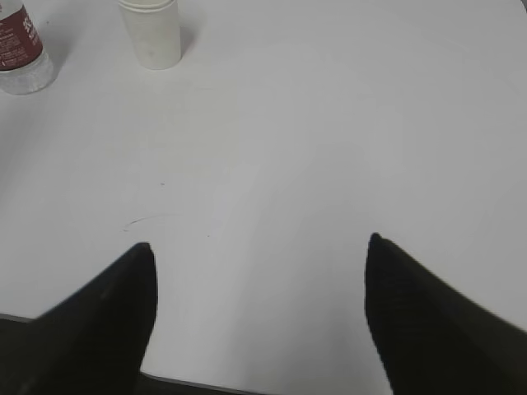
Distance from the claw tips to the bottle near (26,66) is estimated at 44.9 centimeters.
To line up with the cup near (151,20), the gripper must shift left.
Looking down the gripper's axis, the fingertips are behind the cup near (151,20) by 38.8 centimeters.
Aiming the end effector at the cup near (151,20) requires, in the camera image, a move up.
